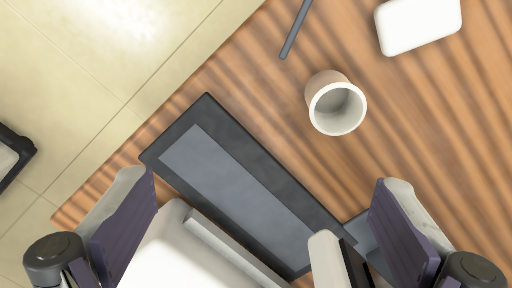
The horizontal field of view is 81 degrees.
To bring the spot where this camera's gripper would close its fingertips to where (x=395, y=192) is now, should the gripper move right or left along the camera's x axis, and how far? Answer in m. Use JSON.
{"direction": "right", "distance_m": 0.051}

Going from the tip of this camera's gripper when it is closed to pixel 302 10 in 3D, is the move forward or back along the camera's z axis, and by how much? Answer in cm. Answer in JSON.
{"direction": "forward", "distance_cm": 37.5}

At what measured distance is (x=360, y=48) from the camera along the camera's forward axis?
0.546m

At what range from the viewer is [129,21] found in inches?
49.23

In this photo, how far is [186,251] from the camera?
606mm

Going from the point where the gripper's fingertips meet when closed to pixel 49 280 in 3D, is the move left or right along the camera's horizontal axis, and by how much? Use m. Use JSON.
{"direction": "left", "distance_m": 0.060}

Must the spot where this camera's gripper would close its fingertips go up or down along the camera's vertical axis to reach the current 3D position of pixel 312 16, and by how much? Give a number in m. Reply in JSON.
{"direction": "up", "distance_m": 0.244}

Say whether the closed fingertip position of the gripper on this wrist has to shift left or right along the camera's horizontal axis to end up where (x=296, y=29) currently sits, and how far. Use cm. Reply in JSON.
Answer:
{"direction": "right", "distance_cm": 6.7}

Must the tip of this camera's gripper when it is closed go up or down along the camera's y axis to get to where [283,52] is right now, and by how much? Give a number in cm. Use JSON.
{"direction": "up", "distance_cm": 18.7}

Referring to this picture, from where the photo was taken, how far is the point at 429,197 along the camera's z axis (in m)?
0.692

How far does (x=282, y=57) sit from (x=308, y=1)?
0.100m

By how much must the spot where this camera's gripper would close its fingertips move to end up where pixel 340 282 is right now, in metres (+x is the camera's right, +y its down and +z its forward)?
(0.117, 0.175, 0.294)

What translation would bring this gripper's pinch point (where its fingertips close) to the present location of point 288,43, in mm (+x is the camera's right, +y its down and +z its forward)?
(55, -201, 400)

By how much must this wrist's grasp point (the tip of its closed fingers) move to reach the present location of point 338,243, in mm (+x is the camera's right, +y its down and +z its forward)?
(137, 147, 378)

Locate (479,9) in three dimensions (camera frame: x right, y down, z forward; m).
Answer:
(0.380, -0.229, 0.512)

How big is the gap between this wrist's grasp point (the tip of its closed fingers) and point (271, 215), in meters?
0.585

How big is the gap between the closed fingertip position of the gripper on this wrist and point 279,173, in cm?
52.2

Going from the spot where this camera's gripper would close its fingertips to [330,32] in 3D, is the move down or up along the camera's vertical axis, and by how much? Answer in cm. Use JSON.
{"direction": "up", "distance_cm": 22.1}
